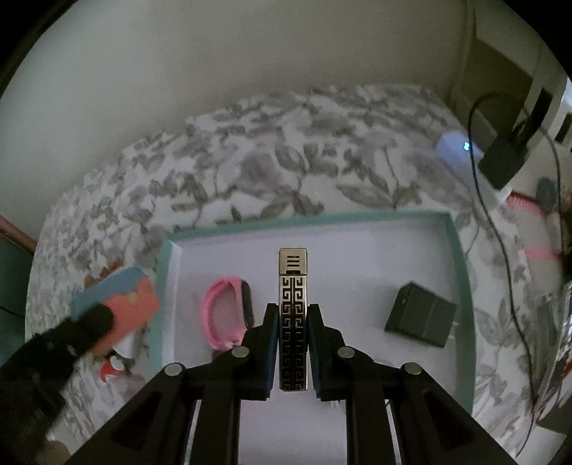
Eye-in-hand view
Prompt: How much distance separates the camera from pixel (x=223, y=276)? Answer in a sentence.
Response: It's roughly 21.3 centimeters from the lens.

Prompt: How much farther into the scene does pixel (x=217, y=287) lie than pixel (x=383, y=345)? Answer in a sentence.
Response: The gap is 2.9 centimeters.

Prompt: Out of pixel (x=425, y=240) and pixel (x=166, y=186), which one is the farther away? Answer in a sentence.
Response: That's pixel (x=166, y=186).

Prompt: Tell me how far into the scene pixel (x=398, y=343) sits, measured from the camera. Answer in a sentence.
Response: It's about 16.2 centimeters away.

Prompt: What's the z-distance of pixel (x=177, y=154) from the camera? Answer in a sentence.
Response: That's 30.7 centimeters.

